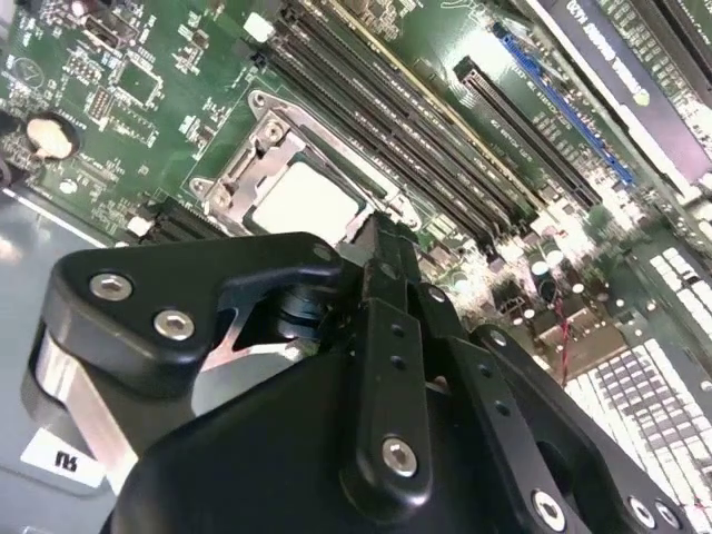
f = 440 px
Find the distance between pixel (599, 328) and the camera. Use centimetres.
Approx. 23.9 cm.
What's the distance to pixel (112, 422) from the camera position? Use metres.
Approx. 0.063 m.
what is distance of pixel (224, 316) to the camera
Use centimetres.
Approx. 9.3 cm.
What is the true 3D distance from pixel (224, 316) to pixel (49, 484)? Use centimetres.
Approx. 13.1 cm.
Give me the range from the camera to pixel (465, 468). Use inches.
Approx. 2.9 in.
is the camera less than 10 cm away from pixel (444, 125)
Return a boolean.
False
